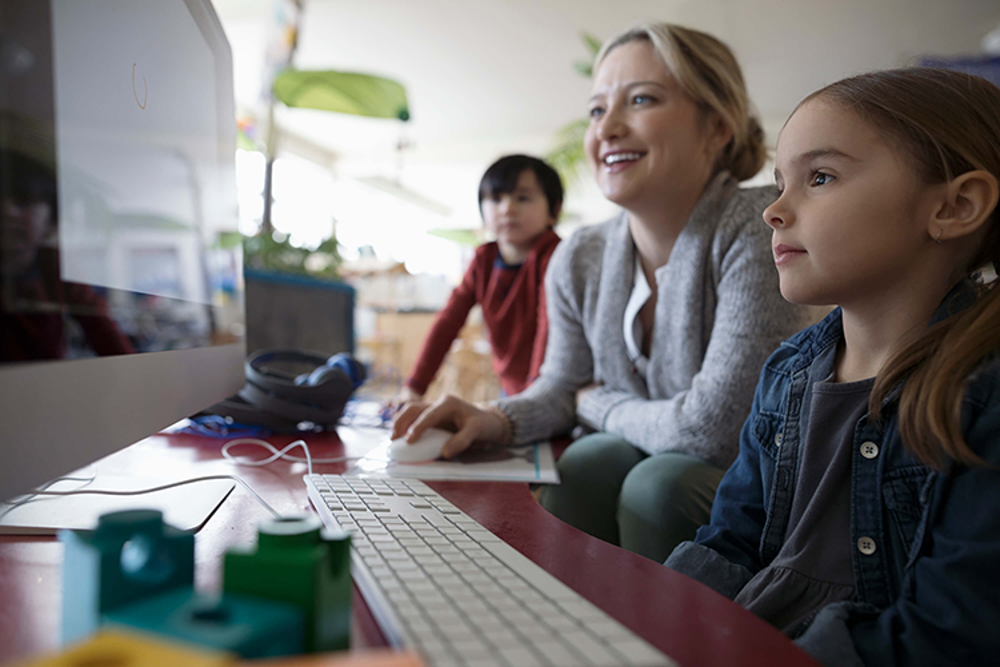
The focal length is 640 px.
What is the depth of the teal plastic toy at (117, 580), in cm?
30.4
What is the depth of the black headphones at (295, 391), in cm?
97.9
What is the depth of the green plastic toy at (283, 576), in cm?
29.1
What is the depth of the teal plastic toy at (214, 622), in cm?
26.6
